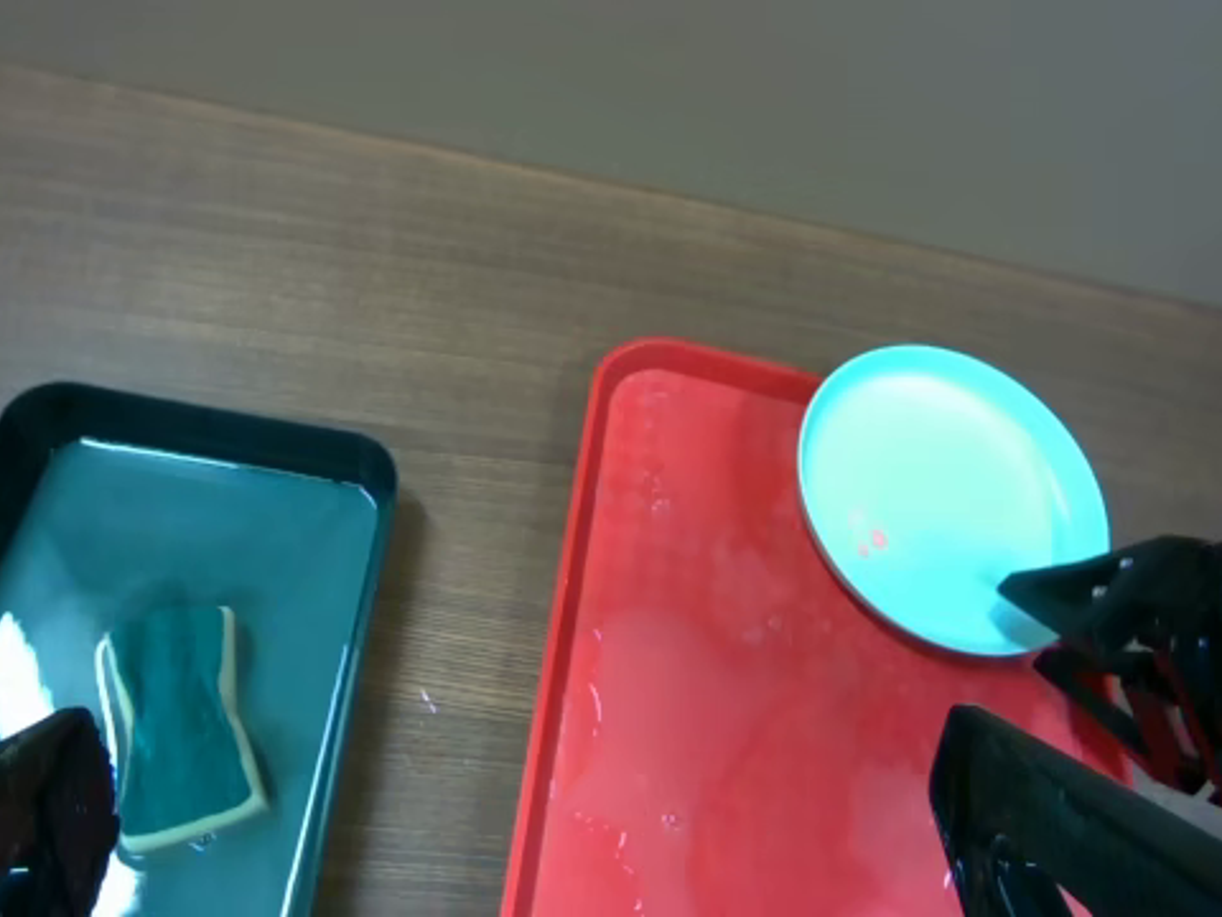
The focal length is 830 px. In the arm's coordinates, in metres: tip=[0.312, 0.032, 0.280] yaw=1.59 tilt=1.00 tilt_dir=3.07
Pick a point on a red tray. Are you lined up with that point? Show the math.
Red tray: at (739, 714)
Going straight down, the gripper lands at: (413, 896)
Offset right in the picture ~ 0.152 m
Offset up in the picture ~ 0.082 m
Picture right, in the arm's axes = (cos(yaw), sin(yaw)) = (cos(1.59), sin(1.59)) = (-0.019, 1.000)
Picture up, in the arm's axes = (-sin(yaw), cos(yaw)) = (-1.000, -0.019)
Move = offset right * picture right + offset up * picture up = 0.152 * (-0.019, 1.000) + 0.082 * (-1.000, -0.019) = (-0.085, 0.150) m
New position = tip + move = (0.312, 0.032) + (-0.085, 0.150) = (0.227, 0.182) m
Distance to move = sqrt((-0.085)**2 + 0.150**2) = 0.172 m
Lined up (within 0.02 m)? 0.172 >= 0.02, so no
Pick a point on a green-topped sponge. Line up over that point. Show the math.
Green-topped sponge: at (192, 780)
Going straight down, the gripper lands at: (413, 896)
Offset right in the picture ~ -0.091 m
Offset up in the picture ~ 0.037 m
Picture right, in the arm's axes = (cos(yaw), sin(yaw)) = (cos(1.59), sin(1.59)) = (-0.019, 1.000)
Picture up, in the arm's axes = (-sin(yaw), cos(yaw)) = (-1.000, -0.019)
Move = offset right * picture right + offset up * picture up = -0.091 * (-0.019, 1.000) + 0.037 * (-1.000, -0.019) = (-0.035, -0.092) m
New position = tip + move = (0.312, 0.032) + (-0.035, -0.092) = (0.277, -0.060) m
Distance to move = sqrt((-0.035)**2 + (-0.092)**2) = 0.098 m
Lined up already (within 0.02 m)? 0.098 >= 0.02, so no
